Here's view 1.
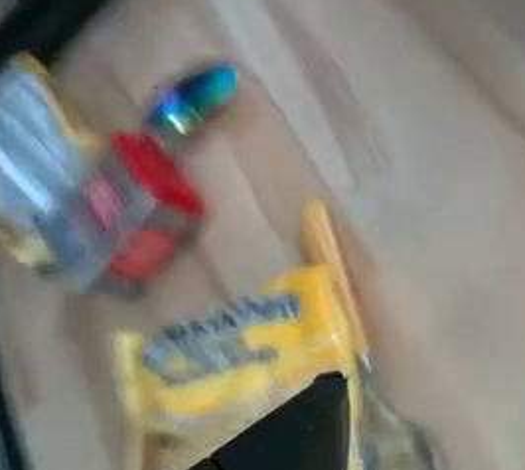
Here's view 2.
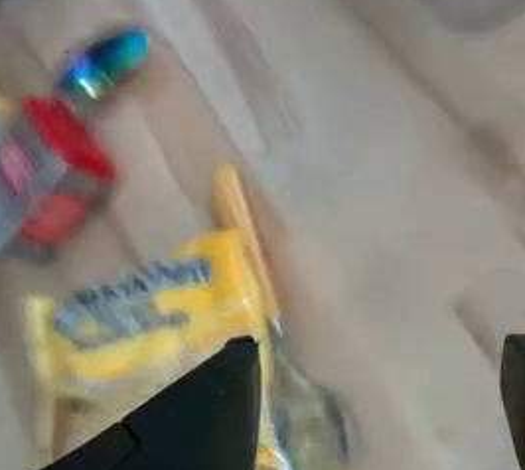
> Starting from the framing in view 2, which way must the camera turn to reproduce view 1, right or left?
Left
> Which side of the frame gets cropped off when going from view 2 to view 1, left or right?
Right
